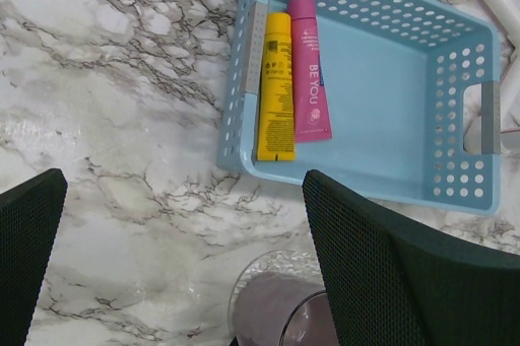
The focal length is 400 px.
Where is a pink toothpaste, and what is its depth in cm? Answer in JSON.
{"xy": [310, 97], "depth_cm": 41.4}
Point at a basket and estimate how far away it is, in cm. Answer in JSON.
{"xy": [402, 55], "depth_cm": 49.2}
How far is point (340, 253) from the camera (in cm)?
11.2
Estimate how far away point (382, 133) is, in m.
0.47
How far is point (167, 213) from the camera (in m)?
0.37
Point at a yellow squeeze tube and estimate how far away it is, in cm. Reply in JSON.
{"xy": [275, 144], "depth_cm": 40.0}
